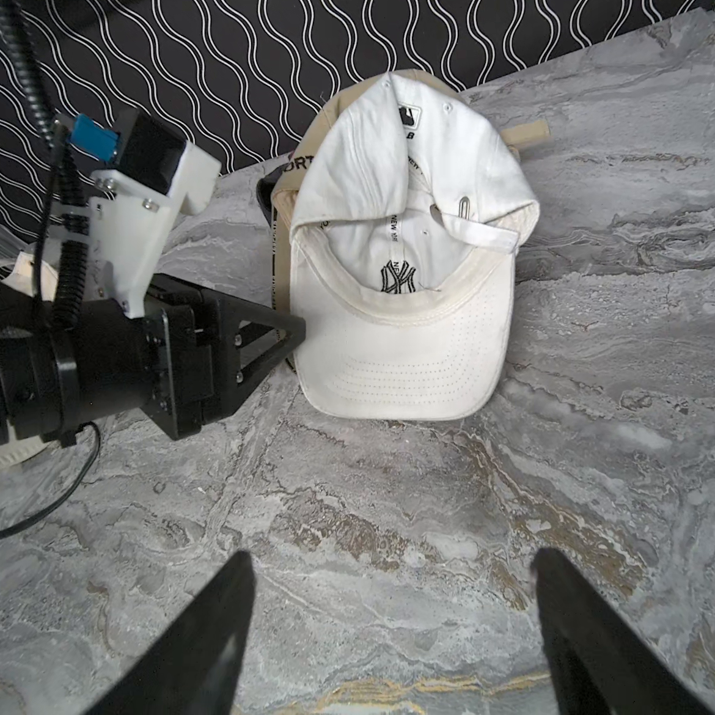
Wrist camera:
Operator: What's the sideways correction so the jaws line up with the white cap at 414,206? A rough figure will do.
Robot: right: 0.01 metres
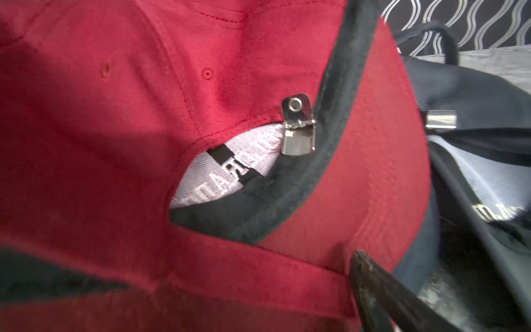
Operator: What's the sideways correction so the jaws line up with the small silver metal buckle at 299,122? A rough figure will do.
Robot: right: 0.02 metres
